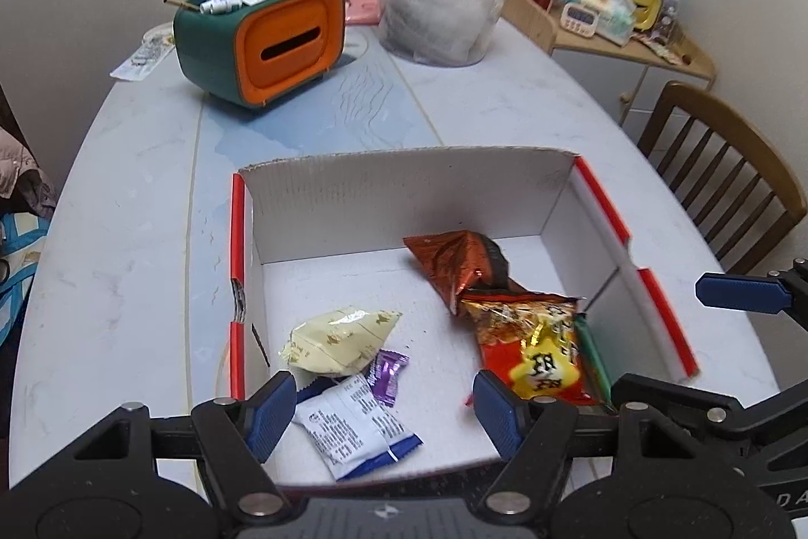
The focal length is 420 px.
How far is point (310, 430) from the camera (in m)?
0.268
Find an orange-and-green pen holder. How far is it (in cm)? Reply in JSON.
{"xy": [265, 49], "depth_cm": 43.2}
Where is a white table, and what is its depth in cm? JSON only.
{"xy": [125, 253], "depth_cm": 35.7}
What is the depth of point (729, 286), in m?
0.165
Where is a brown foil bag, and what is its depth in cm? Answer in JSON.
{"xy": [459, 261], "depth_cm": 31.4}
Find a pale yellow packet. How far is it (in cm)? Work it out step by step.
Location: (339, 340)
Edge pixels: (289, 338), (382, 345)
Size in pixels = sqrt((382 - 289)^2 + (345 - 338)^2) = 93 px
True size: about 6.3 cm
Depth = focal length * true size / size in pixels = 420 * 6.3 / 93 = 28.5 cm
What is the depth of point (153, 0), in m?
0.675
